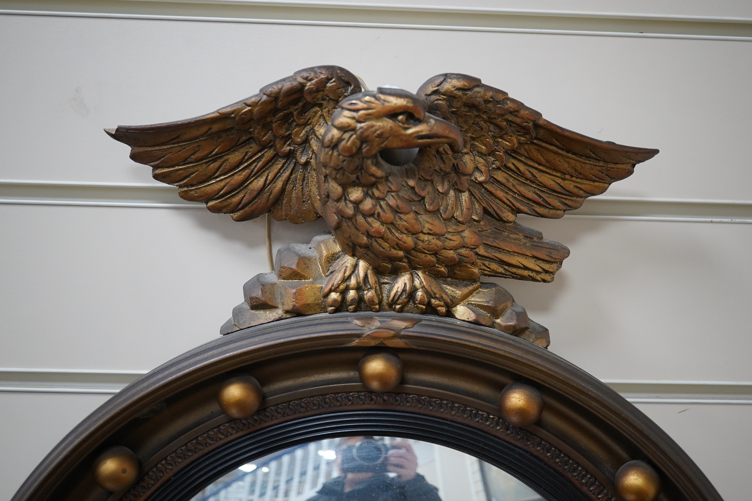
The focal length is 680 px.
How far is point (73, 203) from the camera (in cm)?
57.8
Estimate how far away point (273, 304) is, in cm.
53.1
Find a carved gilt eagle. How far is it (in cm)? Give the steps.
Location: (385, 182)
Edges: (107, 130), (652, 156)
Size in pixels = sqrt((652 - 107)^2 + (156 - 130)^2) = 546 px
Actual size: about 42.1 cm
Depth = focal length * actual size / size in pixels = 680 * 42.1 / 546 = 52.4 cm
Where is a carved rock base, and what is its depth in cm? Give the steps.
Location: (326, 255)
Edges: (247, 282), (547, 330)
Size in pixels = sqrt((547 - 247)^2 + (330 - 282)^2) = 304 px
Actual size: about 23.7 cm
Depth = focal length * actual size / size in pixels = 680 * 23.7 / 304 = 53.0 cm
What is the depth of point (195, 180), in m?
0.537
